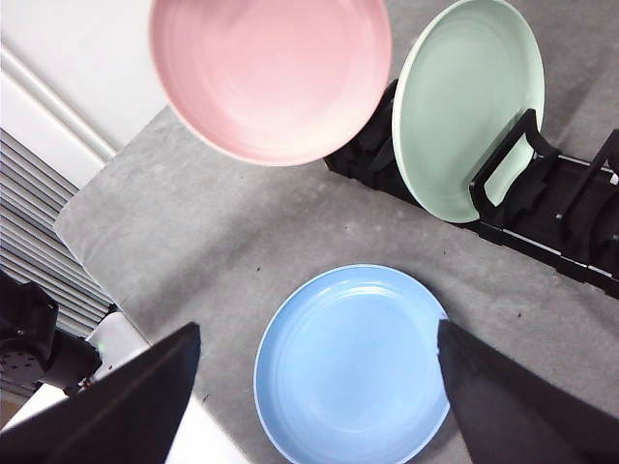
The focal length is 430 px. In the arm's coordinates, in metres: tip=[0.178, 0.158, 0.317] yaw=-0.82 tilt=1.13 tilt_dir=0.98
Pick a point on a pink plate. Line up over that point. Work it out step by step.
Pink plate: at (276, 81)
Spot straight below the gripper: below the image
Error right in the image ~ -0.078 m
Error up in the image ~ 0.299 m
Image right, in the arm's axes = (cos(yaw), sin(yaw)) = (cos(-0.82), sin(-0.82)) = (0.682, -0.731)
Image up, in the arm's axes = (-sin(yaw), cos(yaw)) = (0.731, 0.682)
Move = error right * image right + error up * image up = -0.078 * (0.682, -0.731) + 0.299 * (0.731, 0.682) = (0.165, 0.261) m
Target = tip + move = (0.178, 0.158) + (0.165, 0.261) = (0.343, 0.419) m
Distance to move = sqrt(0.165**2 + 0.261**2) = 0.309 m
Lined up already (within 0.02 m)? 0.309 >= 0.02, so no
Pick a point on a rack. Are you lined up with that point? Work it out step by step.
Rack: at (546, 221)
Spot straight below the gripper: below the image
Error right in the image ~ 0.116 m
Error up in the image ~ 0.227 m
Image right, in the arm's axes = (cos(yaw), sin(yaw)) = (cos(-0.82), sin(-0.82)) = (0.682, -0.731)
Image up, in the arm's axes = (-sin(yaw), cos(yaw)) = (0.731, 0.682)
Move = error right * image right + error up * image up = 0.116 * (0.682, -0.731) + 0.227 * (0.731, 0.682) = (0.245, 0.070) m
Target = tip + move = (0.178, 0.158) + (0.245, 0.070) = (0.423, 0.228) m
Distance to move = sqrt(0.245**2 + 0.070**2) = 0.255 m
Lined up (within 0.02 m)? 0.255 >= 0.02, so no
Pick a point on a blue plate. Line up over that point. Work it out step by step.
Blue plate: at (349, 391)
Spot straight below the gripper: below the image
Error right in the image ~ -0.096 m
Error up in the image ~ 0.095 m
Image right, in the arm's axes = (cos(yaw), sin(yaw)) = (cos(-0.82), sin(-0.82)) = (0.682, -0.731)
Image up, in the arm's axes = (-sin(yaw), cos(yaw)) = (0.731, 0.682)
Move = error right * image right + error up * image up = -0.096 * (0.682, -0.731) + 0.095 * (0.731, 0.682) = (0.004, 0.135) m
Target = tip + move = (0.178, 0.158) + (0.004, 0.135) = (0.182, 0.293) m
Distance to move = sqrt(0.004**2 + 0.135**2) = 0.135 m
Lined up already (within 0.02 m)? 0.135 >= 0.02, so no
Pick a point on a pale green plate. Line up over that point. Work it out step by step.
Pale green plate: at (471, 76)
Spot straight below the gripper: below the image
Error right in the image ~ 0.085 m
Error up in the image ~ 0.323 m
Image right, in the arm's axes = (cos(yaw), sin(yaw)) = (cos(-0.82), sin(-0.82)) = (0.682, -0.731)
Image up, in the arm's axes = (-sin(yaw), cos(yaw)) = (0.731, 0.682)
Move = error right * image right + error up * image up = 0.085 * (0.682, -0.731) + 0.323 * (0.731, 0.682) = (0.294, 0.158) m
Target = tip + move = (0.178, 0.158) + (0.294, 0.158) = (0.472, 0.316) m
Distance to move = sqrt(0.294**2 + 0.158**2) = 0.334 m
Lined up already (within 0.02 m)? 0.334 >= 0.02, so no
